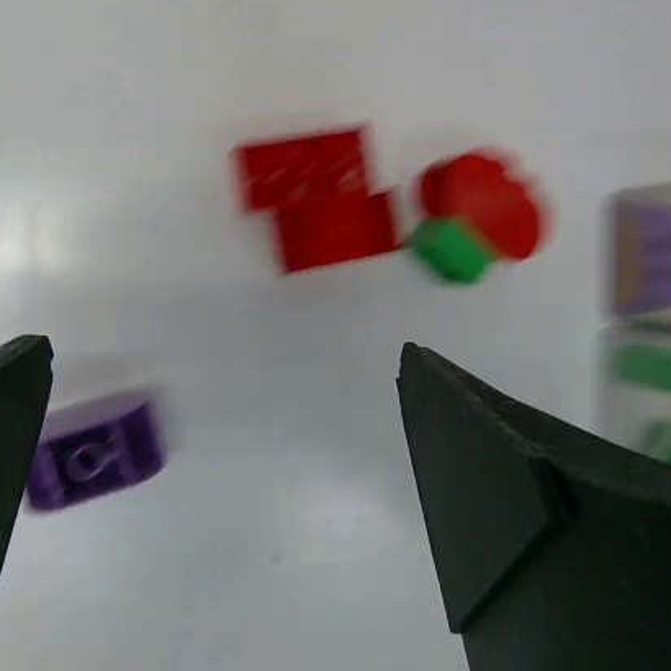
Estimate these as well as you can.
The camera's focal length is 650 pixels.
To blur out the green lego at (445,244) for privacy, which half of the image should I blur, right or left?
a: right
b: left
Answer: a
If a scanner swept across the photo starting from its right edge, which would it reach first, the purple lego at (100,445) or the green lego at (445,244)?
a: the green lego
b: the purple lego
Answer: a
